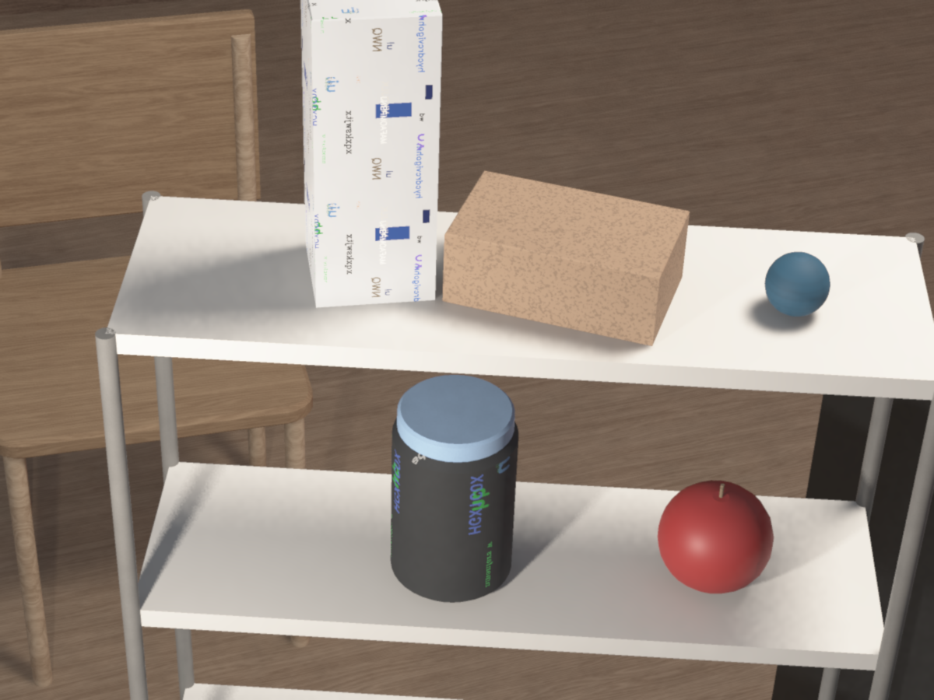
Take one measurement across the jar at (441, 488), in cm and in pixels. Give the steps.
Real size ≈ 8.1 cm
Edge pixels: (392, 488), (515, 489)
Size in the image = √((515 - 392)² + (489 - 488)²) = 123 px
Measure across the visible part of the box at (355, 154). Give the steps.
Real size ≈ 8.3 cm
Edge pixels: (303, 154), (438, 154)
Size in the image = 438 - 303 = 135 px
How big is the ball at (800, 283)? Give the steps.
Real size ≈ 3.9 cm
Edge pixels: (764, 283), (830, 283)
Size in the image = 830 - 764 = 66 px
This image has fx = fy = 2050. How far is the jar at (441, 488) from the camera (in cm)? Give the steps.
Depth = focal length · real size / size in the image = 2050 · 8.1 / 123 = 135.0 cm
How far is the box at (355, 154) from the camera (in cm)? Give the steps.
Depth = focal length · real size / size in the image = 2050 · 8.3 / 135 = 126.0 cm
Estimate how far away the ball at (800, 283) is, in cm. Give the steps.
Depth = focal length · real size / size in the image = 2050 · 3.9 / 66 = 121.1 cm
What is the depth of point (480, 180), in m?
1.28
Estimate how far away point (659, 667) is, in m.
3.06
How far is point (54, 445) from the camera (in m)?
2.73
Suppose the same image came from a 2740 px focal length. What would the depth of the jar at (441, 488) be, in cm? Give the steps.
Depth = focal length · real size / size in the image = 2740 · 8.1 / 123 = 180.4 cm
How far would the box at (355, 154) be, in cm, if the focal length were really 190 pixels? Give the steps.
Depth = focal length · real size / size in the image = 190 · 8.3 / 135 = 11.7 cm
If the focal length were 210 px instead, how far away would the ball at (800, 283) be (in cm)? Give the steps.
Depth = focal length · real size / size in the image = 210 · 3.9 / 66 = 12.4 cm
